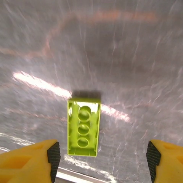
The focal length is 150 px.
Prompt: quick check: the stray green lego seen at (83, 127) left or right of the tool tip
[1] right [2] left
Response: 2

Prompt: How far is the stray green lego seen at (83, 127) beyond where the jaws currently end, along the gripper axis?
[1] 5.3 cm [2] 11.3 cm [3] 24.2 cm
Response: 1

